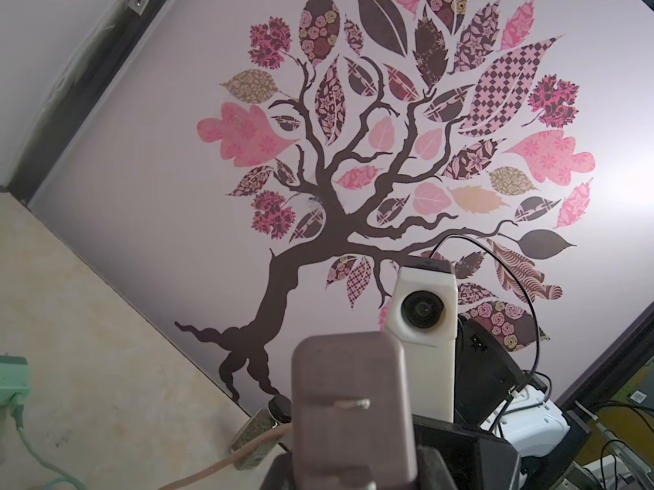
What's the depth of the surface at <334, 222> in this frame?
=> 28.7in
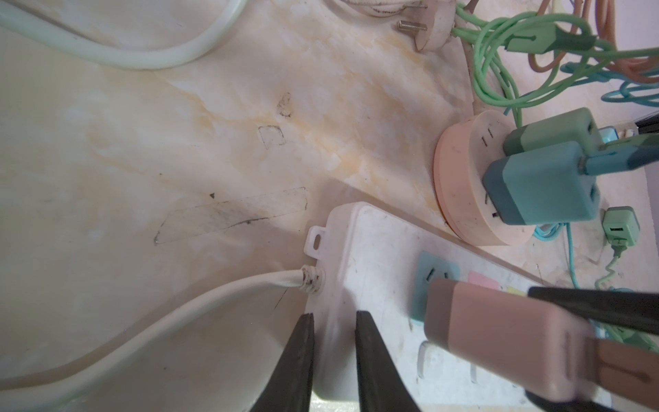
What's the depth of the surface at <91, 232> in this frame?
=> 3.4in
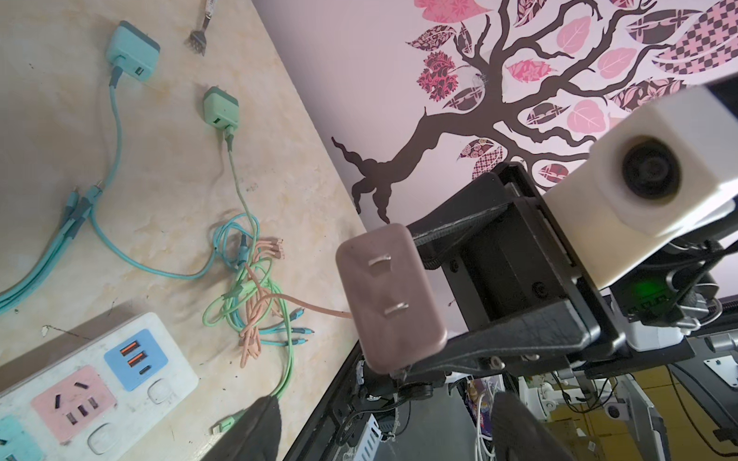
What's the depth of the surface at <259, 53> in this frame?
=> 24.5in
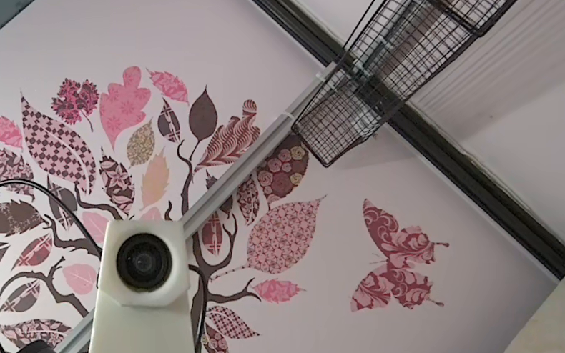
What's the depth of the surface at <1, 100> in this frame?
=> 30.4in
